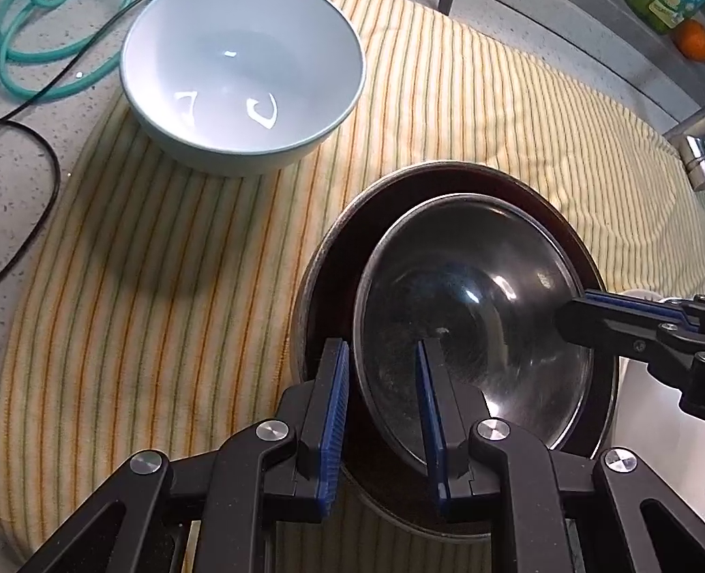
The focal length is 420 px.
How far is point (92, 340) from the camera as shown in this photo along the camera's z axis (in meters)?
0.160

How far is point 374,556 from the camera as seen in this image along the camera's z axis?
17.5cm

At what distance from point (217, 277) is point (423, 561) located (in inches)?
6.87

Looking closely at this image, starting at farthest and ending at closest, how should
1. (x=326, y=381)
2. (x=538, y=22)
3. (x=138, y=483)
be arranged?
(x=538, y=22) → (x=326, y=381) → (x=138, y=483)

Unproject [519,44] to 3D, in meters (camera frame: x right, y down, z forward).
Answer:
(0.182, -0.263, 0.378)

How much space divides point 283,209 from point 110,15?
22.3cm

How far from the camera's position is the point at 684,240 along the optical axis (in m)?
0.332

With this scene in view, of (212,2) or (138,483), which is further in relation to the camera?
(212,2)

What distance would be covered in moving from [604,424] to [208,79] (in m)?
0.242

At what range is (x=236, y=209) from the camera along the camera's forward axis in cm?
19.7

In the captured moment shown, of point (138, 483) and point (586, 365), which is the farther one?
point (586, 365)

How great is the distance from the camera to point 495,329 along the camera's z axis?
17.8cm

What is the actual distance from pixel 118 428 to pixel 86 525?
0.118m

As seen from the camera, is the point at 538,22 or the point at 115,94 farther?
the point at 538,22

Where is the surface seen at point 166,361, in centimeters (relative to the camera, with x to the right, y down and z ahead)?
(-8.1, 3.4, 17.0)

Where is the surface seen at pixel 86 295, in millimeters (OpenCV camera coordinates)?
(-121, 7, 163)

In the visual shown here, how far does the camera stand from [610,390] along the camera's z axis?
0.153m

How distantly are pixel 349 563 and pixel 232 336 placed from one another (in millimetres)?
122

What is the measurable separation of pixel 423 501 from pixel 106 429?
0.133 metres

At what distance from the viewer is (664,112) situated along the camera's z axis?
0.485 meters

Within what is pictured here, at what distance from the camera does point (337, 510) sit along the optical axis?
176 mm

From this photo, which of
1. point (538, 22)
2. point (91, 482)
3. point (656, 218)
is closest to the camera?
point (91, 482)

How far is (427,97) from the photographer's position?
0.256 m
